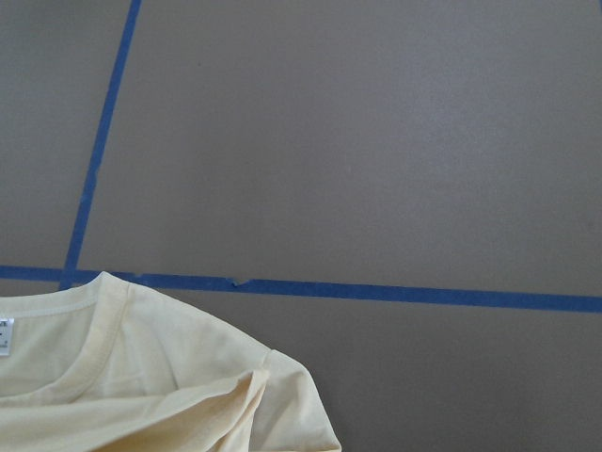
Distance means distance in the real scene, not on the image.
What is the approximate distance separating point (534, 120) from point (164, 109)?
0.939ft

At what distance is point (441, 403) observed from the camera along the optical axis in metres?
0.261

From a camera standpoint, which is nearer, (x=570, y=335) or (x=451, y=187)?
(x=570, y=335)

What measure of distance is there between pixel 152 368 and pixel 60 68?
0.284m

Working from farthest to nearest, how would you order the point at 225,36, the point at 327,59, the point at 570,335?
the point at 225,36
the point at 327,59
the point at 570,335

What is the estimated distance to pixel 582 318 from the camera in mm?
265

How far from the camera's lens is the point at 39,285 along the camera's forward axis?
1.056 ft

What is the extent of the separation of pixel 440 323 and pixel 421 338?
1.5cm

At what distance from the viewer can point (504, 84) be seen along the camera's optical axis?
1.070ft

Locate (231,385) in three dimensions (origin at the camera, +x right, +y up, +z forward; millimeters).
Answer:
(-43, -100, 269)

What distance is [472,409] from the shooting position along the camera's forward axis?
258 millimetres

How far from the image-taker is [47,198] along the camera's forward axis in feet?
1.136

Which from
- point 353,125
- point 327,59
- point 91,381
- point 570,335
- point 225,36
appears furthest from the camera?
point 225,36

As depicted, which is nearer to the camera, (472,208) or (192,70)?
(472,208)

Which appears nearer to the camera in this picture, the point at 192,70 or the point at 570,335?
the point at 570,335

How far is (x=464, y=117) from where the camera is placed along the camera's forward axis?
1.055 ft

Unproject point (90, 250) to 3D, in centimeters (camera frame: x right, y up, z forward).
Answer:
(-15.8, -2.0, 32.6)

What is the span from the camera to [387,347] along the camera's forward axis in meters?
0.276

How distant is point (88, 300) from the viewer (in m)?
0.313

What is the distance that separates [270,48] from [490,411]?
0.313 metres

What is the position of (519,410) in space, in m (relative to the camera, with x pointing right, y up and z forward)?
(0.127, -0.109, 0.254)

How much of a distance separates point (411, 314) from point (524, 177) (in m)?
0.124
